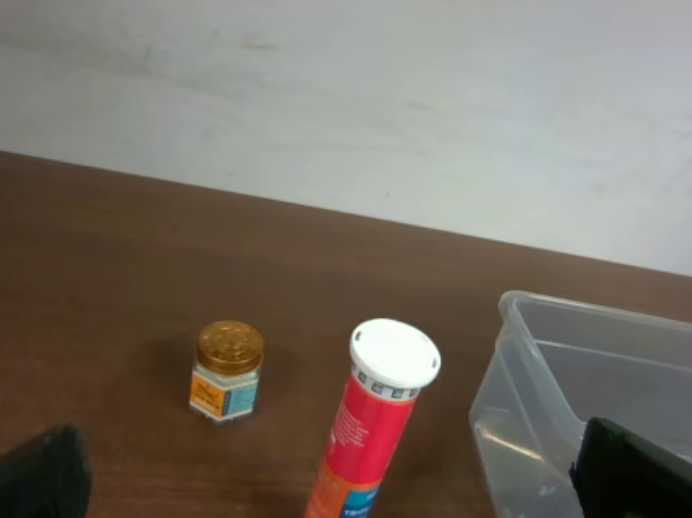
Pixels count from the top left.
In this wrist-camera image, is the white cap located at x=395, y=354 closer to the camera than the small gold-lidded jar located at x=230, y=339 or farther from it?
(A) farther (B) closer

(B)

Is the white cap located at x=395, y=354 wider than 4.3 centimetres across?
(A) Yes (B) No

(B)

Should the small gold-lidded jar located at x=230, y=339 be moved right or left so that it lands in the horizontal middle of the photo?
(A) right (B) left

(A)

Taking the small gold-lidded jar located at x=230, y=339 as the reference point, is the white cap located at x=395, y=354 to the right or to the left in the picture?
(A) right (B) left

(A)

Is the width of the small gold-lidded jar located at x=230, y=339 small enough for fingers that open to 2.3 centimetres?
(A) Yes (B) No

(B)

